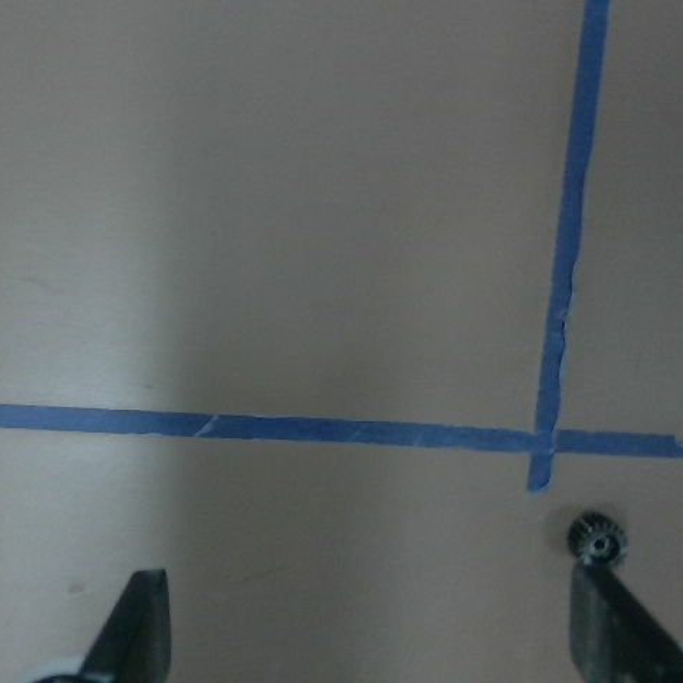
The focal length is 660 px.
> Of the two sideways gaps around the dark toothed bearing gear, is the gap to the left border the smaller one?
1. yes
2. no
2.
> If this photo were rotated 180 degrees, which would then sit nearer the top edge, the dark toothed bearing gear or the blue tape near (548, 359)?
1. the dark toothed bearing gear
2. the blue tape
1.
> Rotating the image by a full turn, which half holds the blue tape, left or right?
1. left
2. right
2.
